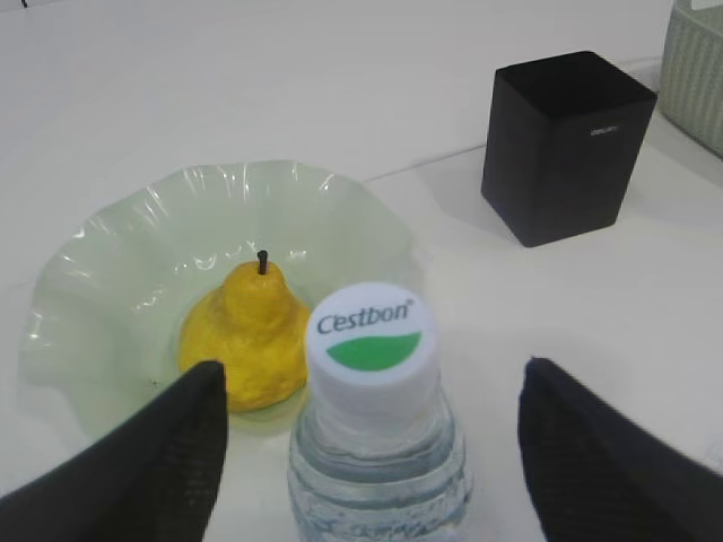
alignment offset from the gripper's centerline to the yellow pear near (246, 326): Left: 6 centimetres, then down: 6 centimetres
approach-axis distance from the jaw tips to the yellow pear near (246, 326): 13 centimetres
